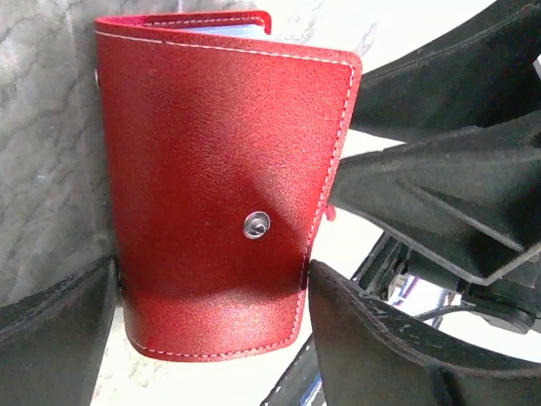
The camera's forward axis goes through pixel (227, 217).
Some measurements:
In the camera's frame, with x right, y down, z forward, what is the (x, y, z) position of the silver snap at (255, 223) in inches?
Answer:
[0.3, 0.1, 5.1]
